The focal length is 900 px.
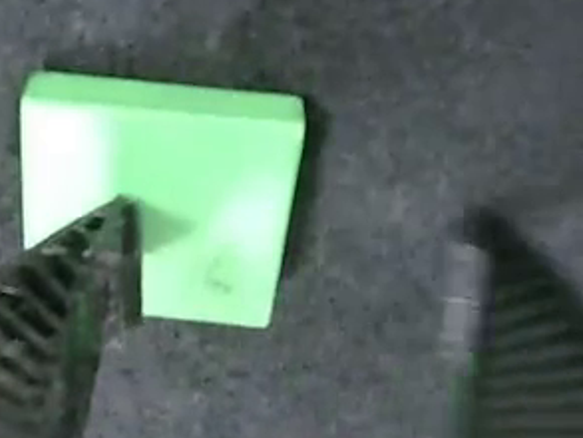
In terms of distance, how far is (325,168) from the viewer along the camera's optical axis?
127 millimetres

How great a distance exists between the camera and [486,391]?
9.9cm

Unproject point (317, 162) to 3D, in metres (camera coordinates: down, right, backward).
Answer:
(-0.008, 0.004, -0.126)

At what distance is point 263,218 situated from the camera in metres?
0.124

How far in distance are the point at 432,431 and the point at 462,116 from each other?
0.066 metres

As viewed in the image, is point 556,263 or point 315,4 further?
point 556,263

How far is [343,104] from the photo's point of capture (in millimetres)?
120

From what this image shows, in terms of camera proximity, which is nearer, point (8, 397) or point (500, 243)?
point (8, 397)

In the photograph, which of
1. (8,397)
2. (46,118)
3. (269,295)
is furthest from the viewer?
(269,295)

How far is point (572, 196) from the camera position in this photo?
0.433 feet

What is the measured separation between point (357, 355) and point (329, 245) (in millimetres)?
24

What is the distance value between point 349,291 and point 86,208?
0.044 meters

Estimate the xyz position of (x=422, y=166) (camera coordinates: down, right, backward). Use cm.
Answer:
(-0.7, 1.8, -12.7)

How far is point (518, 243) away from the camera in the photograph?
125mm

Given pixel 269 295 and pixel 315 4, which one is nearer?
pixel 315 4

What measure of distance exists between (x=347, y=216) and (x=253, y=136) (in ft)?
0.078

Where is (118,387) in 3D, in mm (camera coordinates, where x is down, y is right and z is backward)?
(28, -29, -155)

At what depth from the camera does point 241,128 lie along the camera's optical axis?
114mm

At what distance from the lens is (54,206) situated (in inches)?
4.84

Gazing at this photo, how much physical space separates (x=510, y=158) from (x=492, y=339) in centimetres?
3.1

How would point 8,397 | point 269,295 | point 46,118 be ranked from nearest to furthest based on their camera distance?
point 8,397
point 46,118
point 269,295

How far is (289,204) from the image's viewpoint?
0.123 metres

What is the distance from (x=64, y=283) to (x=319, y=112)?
4.0 centimetres
